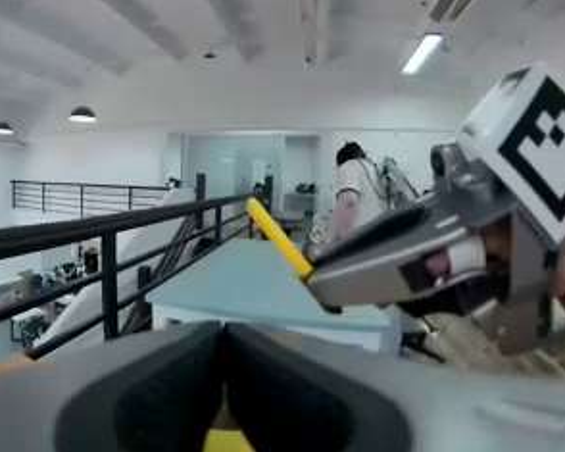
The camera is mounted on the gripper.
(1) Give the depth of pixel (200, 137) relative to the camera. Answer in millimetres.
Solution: 5609 mm
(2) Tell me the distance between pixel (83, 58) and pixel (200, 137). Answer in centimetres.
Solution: 285.2 cm
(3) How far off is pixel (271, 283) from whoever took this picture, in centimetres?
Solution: 122.1 cm
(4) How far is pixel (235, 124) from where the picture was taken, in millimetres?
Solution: 5215 mm
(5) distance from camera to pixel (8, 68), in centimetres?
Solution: 351.0 cm
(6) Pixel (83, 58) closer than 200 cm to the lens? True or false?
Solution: false
